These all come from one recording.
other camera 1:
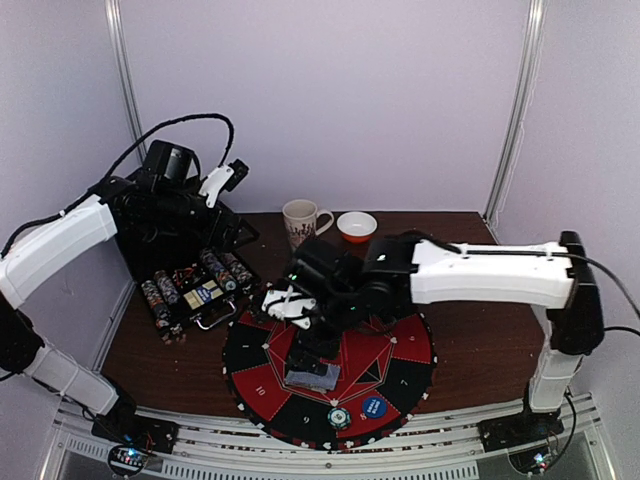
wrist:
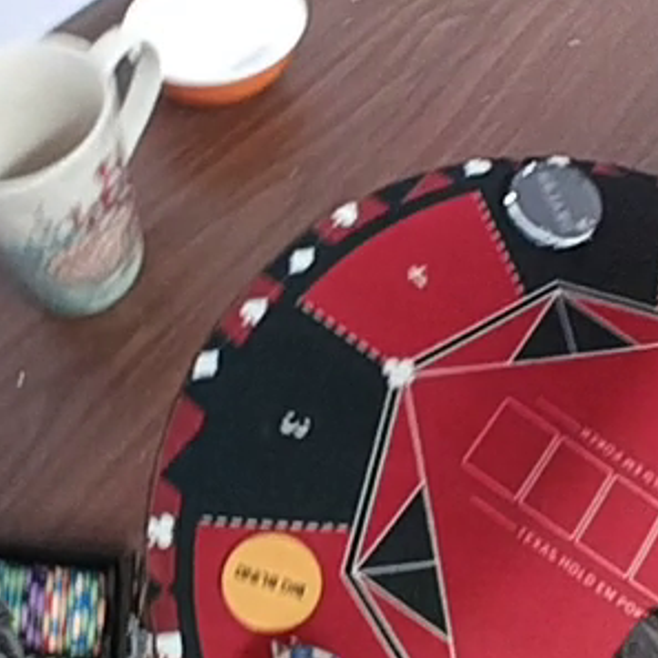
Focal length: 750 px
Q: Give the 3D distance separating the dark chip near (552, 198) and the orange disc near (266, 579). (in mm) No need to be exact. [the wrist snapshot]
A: 284 mm or so.
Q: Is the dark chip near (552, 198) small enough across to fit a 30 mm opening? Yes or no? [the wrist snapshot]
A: no
